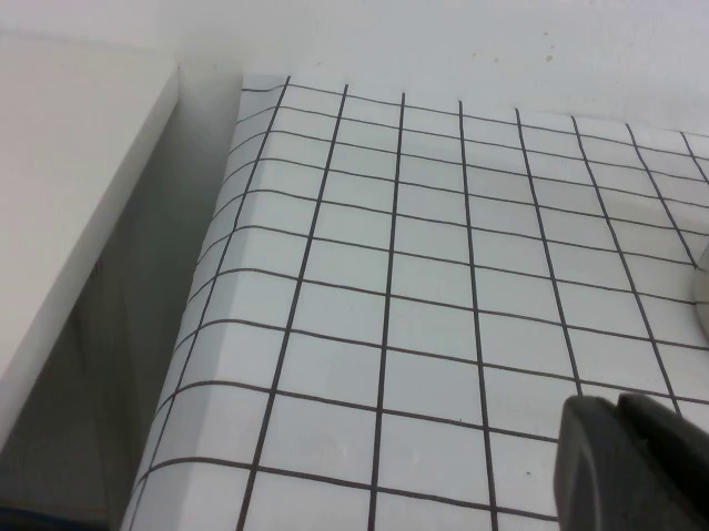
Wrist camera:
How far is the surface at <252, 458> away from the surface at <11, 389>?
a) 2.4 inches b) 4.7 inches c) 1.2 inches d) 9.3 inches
b

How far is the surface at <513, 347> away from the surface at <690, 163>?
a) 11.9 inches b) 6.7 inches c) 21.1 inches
a

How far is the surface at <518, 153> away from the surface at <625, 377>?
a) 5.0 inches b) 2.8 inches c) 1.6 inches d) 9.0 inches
d

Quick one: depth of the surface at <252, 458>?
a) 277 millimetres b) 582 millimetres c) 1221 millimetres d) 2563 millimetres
a

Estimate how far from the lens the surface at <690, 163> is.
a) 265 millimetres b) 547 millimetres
b

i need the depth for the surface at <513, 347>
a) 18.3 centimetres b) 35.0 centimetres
b

